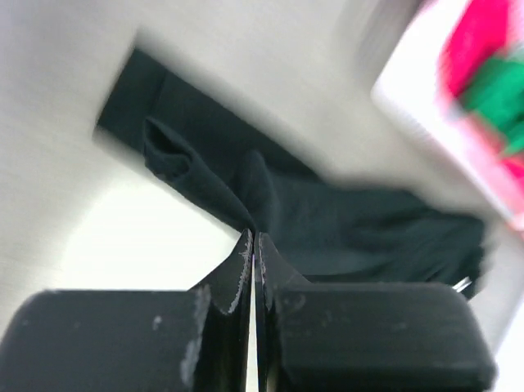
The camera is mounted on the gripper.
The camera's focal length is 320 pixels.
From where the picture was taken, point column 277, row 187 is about 15 inches away.
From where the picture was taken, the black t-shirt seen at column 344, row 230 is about 17 inches away.
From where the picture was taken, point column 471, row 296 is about 24 inches away.
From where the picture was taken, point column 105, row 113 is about 12 inches away.
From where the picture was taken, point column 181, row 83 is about 13 inches away.
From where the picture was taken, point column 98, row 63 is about 11 inches away.
